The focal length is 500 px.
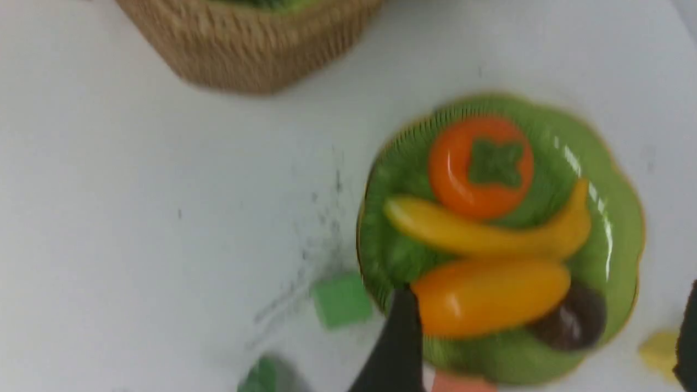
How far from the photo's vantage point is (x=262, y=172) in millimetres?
404

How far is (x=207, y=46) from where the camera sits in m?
0.304

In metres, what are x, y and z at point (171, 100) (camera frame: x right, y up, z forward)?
(-0.141, 0.076, 0.402)

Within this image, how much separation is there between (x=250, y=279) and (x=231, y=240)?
0.034 metres

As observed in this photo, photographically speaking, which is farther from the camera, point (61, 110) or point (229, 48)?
point (61, 110)

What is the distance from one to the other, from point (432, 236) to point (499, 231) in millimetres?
58

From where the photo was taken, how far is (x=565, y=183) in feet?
1.372

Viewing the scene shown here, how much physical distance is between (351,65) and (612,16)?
273mm

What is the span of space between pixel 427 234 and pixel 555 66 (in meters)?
0.215

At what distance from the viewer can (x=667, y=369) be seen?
42.5cm

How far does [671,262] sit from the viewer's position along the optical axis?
45.9 centimetres

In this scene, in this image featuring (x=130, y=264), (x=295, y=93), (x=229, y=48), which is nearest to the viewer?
(x=229, y=48)

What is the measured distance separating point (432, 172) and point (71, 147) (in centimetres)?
27.7

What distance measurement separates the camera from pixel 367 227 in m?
0.404

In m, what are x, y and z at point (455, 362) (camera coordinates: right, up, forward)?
(0.083, -0.129, 0.382)

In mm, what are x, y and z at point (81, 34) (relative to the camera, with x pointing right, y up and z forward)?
(-210, 127, 401)

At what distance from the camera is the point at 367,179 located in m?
0.414

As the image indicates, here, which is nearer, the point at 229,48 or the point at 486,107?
the point at 229,48

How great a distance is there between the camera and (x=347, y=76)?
429 mm

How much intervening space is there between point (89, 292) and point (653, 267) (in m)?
0.475

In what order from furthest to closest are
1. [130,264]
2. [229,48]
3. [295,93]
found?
[295,93] > [130,264] > [229,48]

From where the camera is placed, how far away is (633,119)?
47.5cm
